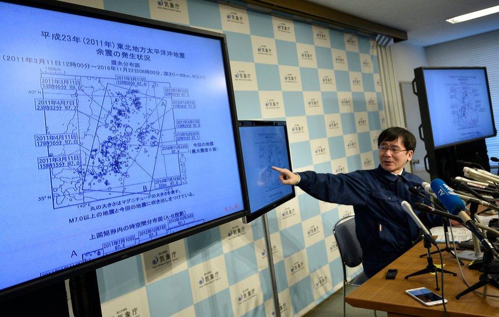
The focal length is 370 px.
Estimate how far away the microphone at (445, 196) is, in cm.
134.8
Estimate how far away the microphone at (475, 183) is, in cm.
167.5
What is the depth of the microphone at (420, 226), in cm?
145.9
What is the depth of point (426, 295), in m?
1.442
